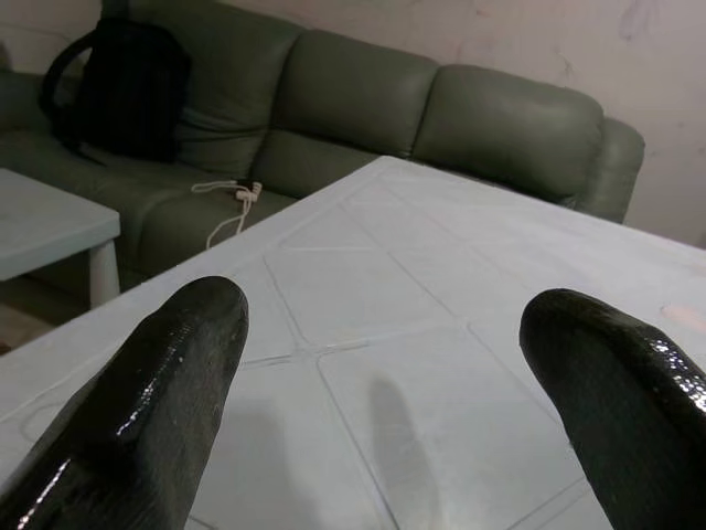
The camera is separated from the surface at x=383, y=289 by 32 cm.
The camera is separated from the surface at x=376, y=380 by 22 cm.
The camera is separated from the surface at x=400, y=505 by 16 cm.
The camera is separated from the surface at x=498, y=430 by 21 cm.
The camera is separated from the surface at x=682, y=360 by 7 cm.
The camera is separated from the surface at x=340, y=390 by 21 cm.
